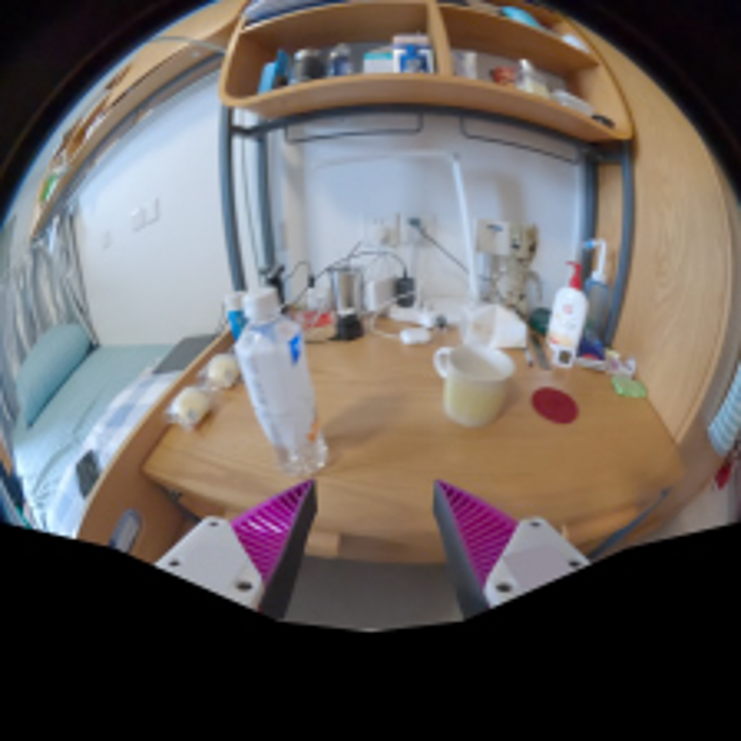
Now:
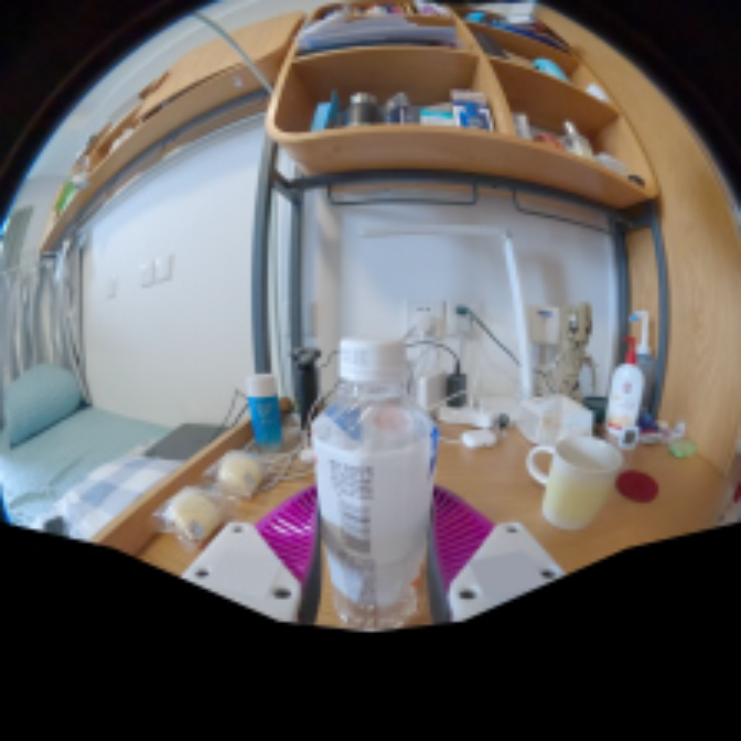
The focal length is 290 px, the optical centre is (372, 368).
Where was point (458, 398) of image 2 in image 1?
[405, 299]
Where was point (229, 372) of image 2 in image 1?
[218, 287]
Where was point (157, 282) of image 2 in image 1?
[146, 224]
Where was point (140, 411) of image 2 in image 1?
[144, 337]
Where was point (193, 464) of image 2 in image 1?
[188, 372]
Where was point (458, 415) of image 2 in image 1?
[404, 313]
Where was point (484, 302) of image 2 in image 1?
[436, 215]
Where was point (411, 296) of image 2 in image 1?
[368, 210]
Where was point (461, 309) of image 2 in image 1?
[414, 220]
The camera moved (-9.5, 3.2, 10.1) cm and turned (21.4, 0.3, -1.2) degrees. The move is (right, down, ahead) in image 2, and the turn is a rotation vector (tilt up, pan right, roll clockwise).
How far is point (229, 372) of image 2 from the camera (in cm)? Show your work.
Match in image 1: (218, 287)
Lens distortion: too large to triangulate
Depth ≈ 71.5 cm
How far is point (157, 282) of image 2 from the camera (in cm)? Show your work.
Match in image 1: (146, 224)
Lens distortion: too large to triangulate
Depth ≈ 69.7 cm
